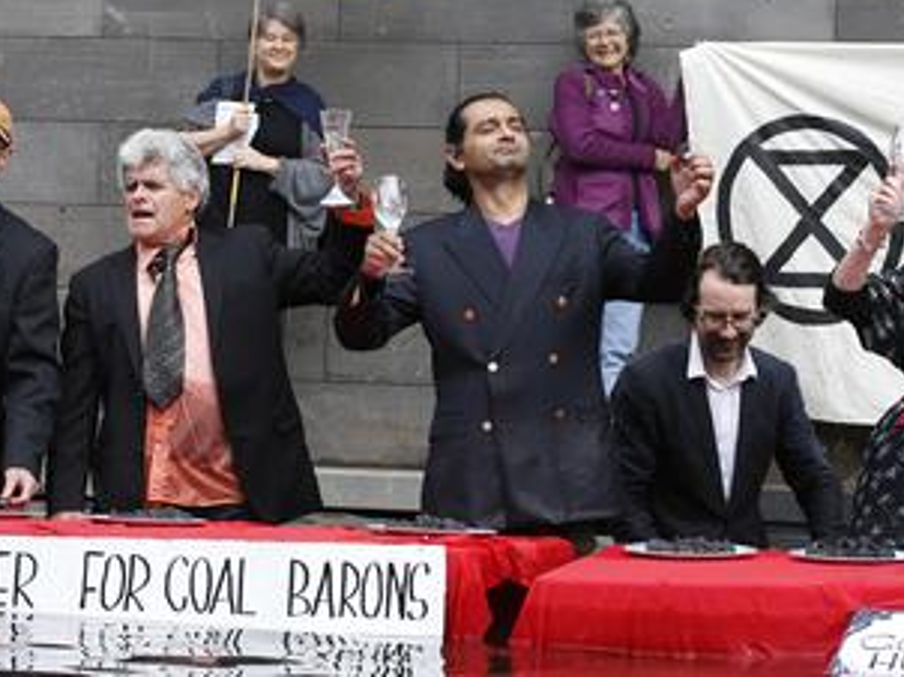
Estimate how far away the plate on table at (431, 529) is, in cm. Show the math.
Edge pixels: (364, 526), (498, 534)
Actual size: about 30.5 cm
Size in pixels = sqrt((498 - 364)^2 + (534 - 526)^2) = 134 px
Focal length: about 3050 px
Depth = focal length * actual size / size in pixels = 3050 * 30.5 / 134 = 694.2 cm
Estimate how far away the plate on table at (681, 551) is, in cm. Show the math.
Edge pixels: (622, 550), (757, 550)
Actual size: about 29.4 cm
Size in pixels = 757 - 622 = 135 px
Depth = focal length * actual size / size in pixels = 3050 * 29.4 / 135 = 664.2 cm
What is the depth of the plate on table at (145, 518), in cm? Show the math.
Edge pixels: (83, 517), (205, 519)
Actual size: about 28.4 cm
Size in pixels = sqrt((205 - 83)^2 + (519 - 517)^2) = 122 px
Depth = focal length * actual size / size in pixels = 3050 * 28.4 / 122 = 710.0 cm
